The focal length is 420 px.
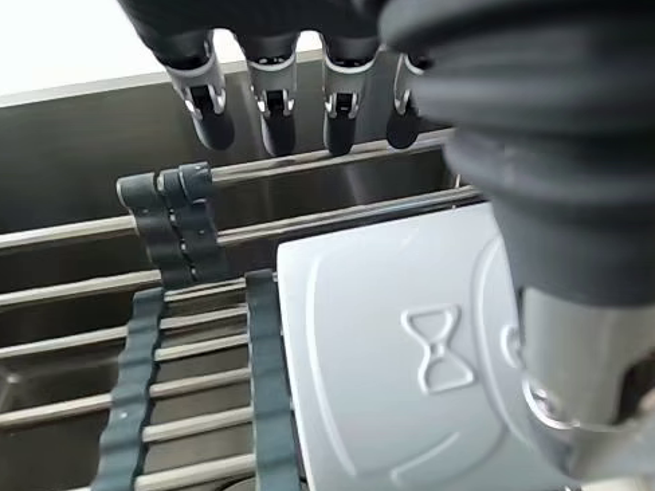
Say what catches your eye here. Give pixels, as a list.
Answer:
- white cup (415, 378)
- wire rack (54, 409)

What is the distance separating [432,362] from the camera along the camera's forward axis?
92 mm

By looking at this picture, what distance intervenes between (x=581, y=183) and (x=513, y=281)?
0.97 inches

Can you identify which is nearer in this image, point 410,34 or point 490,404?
point 410,34

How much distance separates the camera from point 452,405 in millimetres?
90

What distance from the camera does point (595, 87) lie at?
46 mm

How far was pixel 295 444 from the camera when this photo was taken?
127 mm

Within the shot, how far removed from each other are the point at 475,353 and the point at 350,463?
1.41 inches

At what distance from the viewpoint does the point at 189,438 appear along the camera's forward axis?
0.495 ft

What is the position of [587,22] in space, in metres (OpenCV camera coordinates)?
(0.028, -0.024, 0.045)

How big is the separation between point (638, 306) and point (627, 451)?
0.045m

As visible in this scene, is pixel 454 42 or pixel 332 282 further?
pixel 332 282

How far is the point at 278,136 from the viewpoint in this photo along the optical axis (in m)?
0.182

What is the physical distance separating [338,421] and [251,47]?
4.71 inches

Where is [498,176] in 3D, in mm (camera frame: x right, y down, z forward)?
(25, -10, 61)

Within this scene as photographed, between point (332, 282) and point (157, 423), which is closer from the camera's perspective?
point (332, 282)

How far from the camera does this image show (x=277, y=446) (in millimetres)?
129

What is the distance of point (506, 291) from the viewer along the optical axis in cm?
9.5
